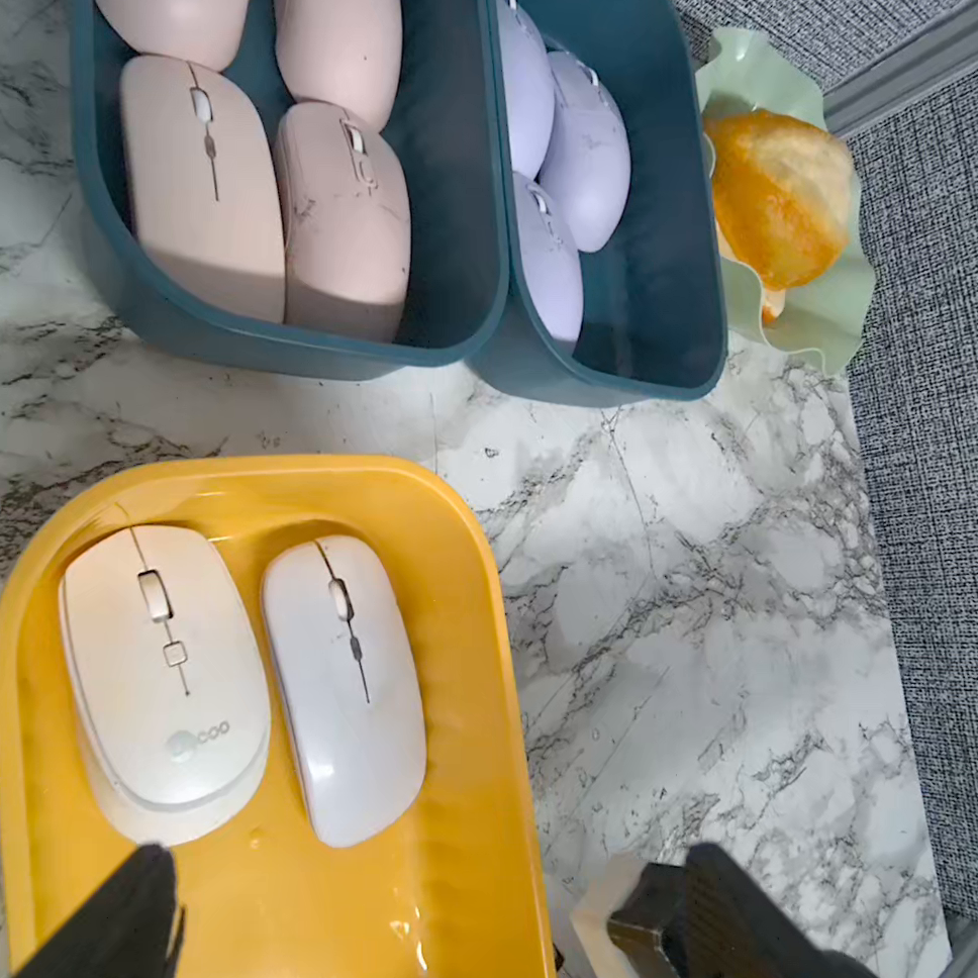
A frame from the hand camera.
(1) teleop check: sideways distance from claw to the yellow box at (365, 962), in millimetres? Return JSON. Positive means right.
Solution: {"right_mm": -20}
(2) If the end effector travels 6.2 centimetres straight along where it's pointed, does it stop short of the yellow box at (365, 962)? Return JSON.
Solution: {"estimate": true}
